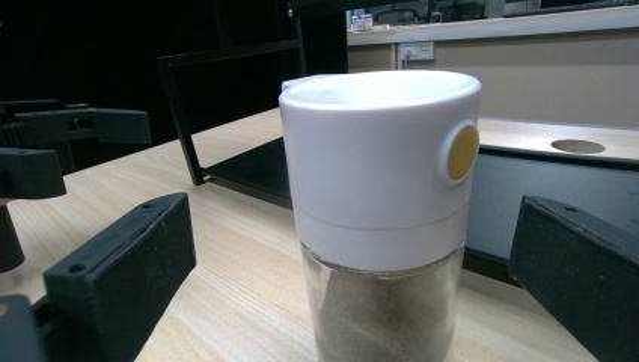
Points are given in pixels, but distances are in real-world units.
**Question:** how far is it point (x=383, y=131) to point (x=45, y=189)
**Answer:** 19.4 cm

**Question:** How far is it from point (x=389, y=160) over to the shaker at (x=383, y=204)?
**Answer:** 1.4 cm

**Question:** Can you tell me which is farther away, the shaker at (x=383, y=204) or point (x=264, y=275)?
**Answer:** Point (x=264, y=275)

**Question:** distance from camera to point (x=495, y=260)?
**Answer:** 21.0 cm

**Question:** Quick check: how far is point (x=264, y=275) from point (x=269, y=294)?
**Answer:** 2.0 cm

**Question:** For this image, determine the depth of point (x=269, y=294).
**Answer:** 21.7 cm

**Question:** Which is more close to camera, point (x=45, y=189) or point (x=389, y=160)?
**Answer:** Point (x=389, y=160)

